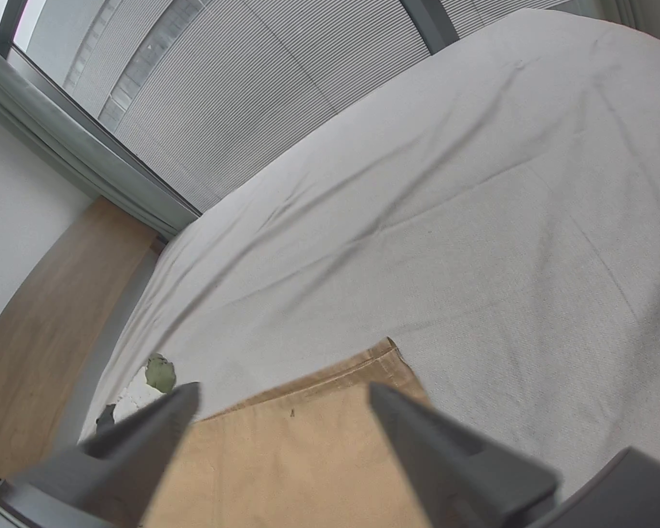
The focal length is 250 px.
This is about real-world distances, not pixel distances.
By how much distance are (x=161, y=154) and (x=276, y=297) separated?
1120 mm

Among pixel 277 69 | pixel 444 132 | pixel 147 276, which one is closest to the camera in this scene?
pixel 444 132

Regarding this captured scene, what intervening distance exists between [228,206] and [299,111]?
48.1cm

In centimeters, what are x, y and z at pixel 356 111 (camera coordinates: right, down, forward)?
(9.6, -46.8, 70.4)

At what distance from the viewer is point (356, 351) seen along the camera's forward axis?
25.9 centimetres

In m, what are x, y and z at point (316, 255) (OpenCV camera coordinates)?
(-0.021, -0.013, 0.391)

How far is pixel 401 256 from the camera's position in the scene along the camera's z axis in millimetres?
302

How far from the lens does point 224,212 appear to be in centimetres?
87.0

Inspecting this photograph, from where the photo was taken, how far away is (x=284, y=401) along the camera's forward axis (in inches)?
10.26

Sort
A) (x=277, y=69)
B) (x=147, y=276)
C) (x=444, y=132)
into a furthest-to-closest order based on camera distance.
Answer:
(x=147, y=276) > (x=277, y=69) > (x=444, y=132)

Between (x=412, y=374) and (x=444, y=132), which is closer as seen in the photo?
(x=412, y=374)

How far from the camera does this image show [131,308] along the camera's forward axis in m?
0.932

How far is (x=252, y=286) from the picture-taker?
1.458 ft

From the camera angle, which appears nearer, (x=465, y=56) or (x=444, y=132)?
(x=444, y=132)

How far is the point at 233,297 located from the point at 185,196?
0.955 meters

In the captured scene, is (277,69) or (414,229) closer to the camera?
(414,229)

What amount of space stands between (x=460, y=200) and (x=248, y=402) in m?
0.369

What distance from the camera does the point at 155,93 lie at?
792mm

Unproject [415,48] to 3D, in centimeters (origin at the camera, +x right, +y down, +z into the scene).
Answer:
(36.6, -80.8, 75.5)

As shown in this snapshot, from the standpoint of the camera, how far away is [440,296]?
24.5 cm

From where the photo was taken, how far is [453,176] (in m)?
0.323

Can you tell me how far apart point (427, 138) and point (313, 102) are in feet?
2.184

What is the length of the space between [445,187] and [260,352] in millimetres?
341
